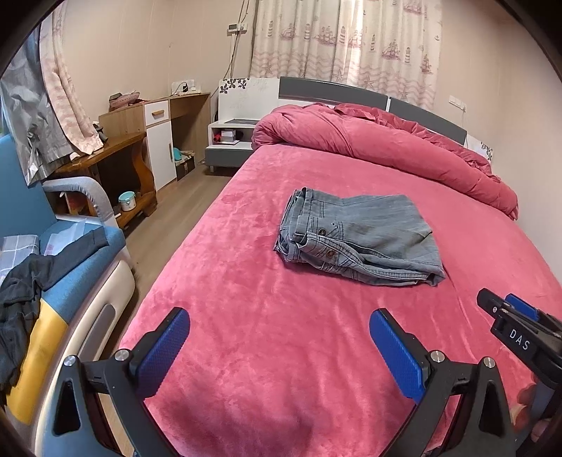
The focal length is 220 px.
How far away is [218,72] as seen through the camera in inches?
58.46

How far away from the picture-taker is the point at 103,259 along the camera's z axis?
1.706 ft

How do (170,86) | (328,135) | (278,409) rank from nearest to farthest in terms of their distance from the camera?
(278,409)
(328,135)
(170,86)

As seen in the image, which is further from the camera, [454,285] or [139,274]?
[139,274]

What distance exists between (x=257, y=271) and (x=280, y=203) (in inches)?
8.88

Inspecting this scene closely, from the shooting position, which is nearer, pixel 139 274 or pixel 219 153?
pixel 139 274

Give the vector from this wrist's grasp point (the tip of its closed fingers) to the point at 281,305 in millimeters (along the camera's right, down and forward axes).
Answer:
(3, 53, 179)

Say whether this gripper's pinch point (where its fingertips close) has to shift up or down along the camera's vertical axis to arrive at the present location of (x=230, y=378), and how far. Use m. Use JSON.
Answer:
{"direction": "down", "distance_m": 0.124}

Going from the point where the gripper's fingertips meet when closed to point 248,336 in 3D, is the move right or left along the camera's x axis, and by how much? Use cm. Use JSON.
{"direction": "left", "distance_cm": 4.1}

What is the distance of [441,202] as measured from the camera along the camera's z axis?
0.656m

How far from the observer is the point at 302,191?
442mm

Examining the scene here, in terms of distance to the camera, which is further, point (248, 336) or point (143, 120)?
point (143, 120)

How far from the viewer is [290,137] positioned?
0.917 m

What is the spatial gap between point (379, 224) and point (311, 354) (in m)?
0.291

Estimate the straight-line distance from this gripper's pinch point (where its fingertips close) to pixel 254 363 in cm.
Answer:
15.9

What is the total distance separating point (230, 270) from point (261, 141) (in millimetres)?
840

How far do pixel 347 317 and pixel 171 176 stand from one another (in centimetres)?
162.9

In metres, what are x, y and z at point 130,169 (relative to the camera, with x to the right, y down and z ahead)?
(-0.958, -0.490, 1.096)

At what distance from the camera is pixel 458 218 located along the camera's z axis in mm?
584

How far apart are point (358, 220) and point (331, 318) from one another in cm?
21.2

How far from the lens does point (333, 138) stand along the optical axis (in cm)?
86.0

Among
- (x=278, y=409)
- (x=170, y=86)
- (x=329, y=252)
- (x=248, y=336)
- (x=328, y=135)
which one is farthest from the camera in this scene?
(x=170, y=86)

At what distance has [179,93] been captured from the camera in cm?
155.2

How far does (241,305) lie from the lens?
30.4cm

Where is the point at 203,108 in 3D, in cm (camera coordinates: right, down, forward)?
(-74.0, -135.2, 172.6)

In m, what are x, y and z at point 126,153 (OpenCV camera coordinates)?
(-0.959, -0.580, 1.024)

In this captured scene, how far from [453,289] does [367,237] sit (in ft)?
0.794
